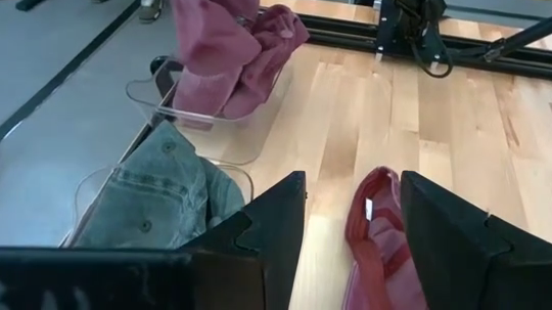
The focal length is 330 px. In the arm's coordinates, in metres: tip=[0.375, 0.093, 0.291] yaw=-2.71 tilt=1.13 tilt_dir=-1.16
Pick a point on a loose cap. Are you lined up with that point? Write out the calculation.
Loose cap: pixel (375, 238)
Where the gripper would land if lowered straight down: below the image
Gap right in the image ≈ 0.067 m
Gap up in the image ≈ 0.120 m
Image right, in the arm's axes = (cos(yaw), sin(yaw)) = (cos(-2.71), sin(-2.71)) = (-0.908, -0.418)
Image up, in the arm's axes = (-sin(yaw), cos(yaw)) = (0.418, -0.908)
Move = gap right · image right + gap up · image up = 0.067 · (-0.908, -0.418) + 0.120 · (0.418, -0.908) = (-0.011, -0.137) m
Target = tip + move = (0.375, 0.093) + (-0.011, -0.137) = (0.364, -0.044) m
Distance to move = √((-0.011)² + (-0.137)²) = 0.137 m
Lined up (within 0.02 m)? 0.137 ≥ 0.02, so no
